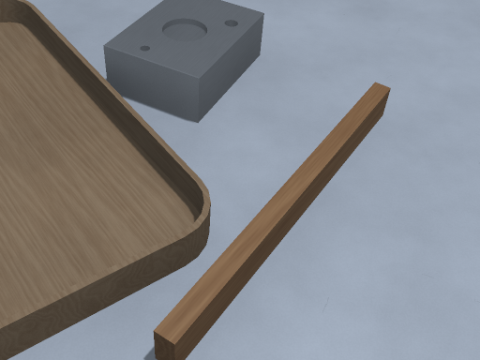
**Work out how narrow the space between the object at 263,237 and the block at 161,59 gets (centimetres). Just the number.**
7.8

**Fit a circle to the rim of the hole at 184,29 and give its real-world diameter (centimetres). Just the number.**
2.9

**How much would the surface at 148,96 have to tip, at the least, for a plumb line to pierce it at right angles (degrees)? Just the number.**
90

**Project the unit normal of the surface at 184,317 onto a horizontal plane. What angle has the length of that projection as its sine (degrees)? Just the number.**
0

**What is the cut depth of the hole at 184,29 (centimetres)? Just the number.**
0.4

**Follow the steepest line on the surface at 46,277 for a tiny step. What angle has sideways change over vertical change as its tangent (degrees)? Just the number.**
90

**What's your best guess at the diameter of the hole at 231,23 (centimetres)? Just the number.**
0.9

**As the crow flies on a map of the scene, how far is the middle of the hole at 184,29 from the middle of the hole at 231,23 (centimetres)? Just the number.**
3.2

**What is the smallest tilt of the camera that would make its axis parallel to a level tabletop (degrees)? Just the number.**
44

